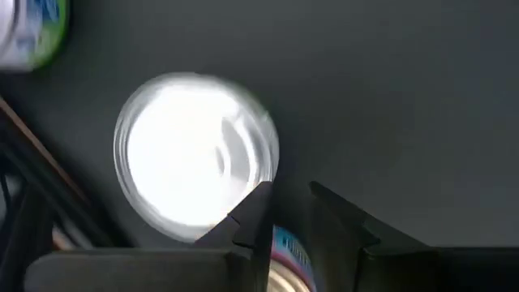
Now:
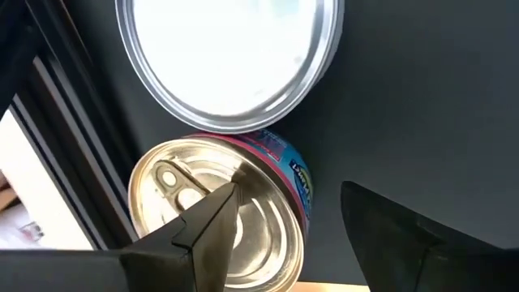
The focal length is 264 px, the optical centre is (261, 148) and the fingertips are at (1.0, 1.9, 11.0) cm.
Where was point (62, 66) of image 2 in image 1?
[76, 226]
